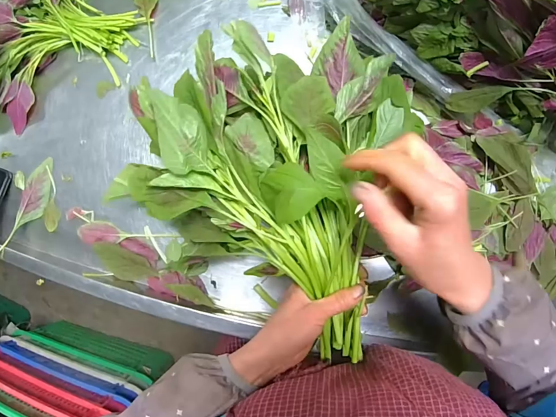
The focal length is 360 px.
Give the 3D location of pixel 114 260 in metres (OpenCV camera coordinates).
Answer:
(-0.220, 0.071, 0.442)

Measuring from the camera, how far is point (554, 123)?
39.6cm

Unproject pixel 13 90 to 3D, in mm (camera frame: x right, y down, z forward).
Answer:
(-413, -191, 425)

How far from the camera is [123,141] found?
45.3 cm

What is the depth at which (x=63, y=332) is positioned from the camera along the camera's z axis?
105.4 cm

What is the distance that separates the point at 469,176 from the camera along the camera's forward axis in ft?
1.389

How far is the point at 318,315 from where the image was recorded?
0.310 meters

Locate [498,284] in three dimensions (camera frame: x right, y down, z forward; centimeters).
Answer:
(16.8, 5.6, 22.7)

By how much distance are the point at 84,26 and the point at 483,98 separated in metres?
0.561

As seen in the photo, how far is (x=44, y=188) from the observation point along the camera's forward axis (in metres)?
0.443

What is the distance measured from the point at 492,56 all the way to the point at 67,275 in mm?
618

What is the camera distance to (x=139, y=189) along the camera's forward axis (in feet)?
1.037

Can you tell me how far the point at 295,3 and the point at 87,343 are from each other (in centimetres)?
119.9

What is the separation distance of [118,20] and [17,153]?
0.869ft

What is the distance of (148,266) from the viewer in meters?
0.441

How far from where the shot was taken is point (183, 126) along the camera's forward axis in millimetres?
273
